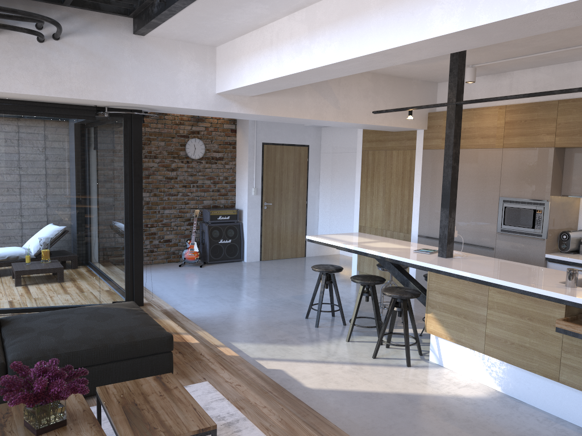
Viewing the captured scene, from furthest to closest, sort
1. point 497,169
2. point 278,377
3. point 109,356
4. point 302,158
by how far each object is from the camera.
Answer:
point 302,158 → point 497,169 → point 278,377 → point 109,356

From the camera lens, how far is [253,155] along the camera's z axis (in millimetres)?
8819

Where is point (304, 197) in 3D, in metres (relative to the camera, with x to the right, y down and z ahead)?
(0.25, -0.53, 9.49)

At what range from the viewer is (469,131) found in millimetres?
6090

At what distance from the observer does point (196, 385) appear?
346 centimetres

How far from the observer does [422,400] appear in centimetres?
378

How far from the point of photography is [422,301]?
4.98 meters

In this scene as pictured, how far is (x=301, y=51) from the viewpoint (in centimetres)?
372

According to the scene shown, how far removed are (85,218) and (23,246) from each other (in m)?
0.64

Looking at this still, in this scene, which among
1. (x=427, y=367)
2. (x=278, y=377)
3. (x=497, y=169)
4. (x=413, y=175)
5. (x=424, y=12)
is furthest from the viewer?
(x=413, y=175)

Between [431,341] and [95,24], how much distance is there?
160 inches

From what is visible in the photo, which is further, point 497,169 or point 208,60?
point 497,169

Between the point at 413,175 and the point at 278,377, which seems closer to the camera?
the point at 278,377

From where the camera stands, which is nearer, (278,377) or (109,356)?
(109,356)

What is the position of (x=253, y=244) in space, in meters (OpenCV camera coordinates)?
(-0.67, 0.33, 9.03)

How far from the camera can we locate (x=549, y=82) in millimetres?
5390

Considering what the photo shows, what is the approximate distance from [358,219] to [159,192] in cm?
335

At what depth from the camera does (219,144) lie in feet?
29.4

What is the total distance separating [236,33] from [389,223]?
385 cm

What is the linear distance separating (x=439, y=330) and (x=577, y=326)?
1267 mm

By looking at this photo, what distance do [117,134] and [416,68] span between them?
336 cm

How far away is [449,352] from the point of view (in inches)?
172

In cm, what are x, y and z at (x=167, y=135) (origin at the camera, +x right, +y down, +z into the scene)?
(-207, -151, 843)
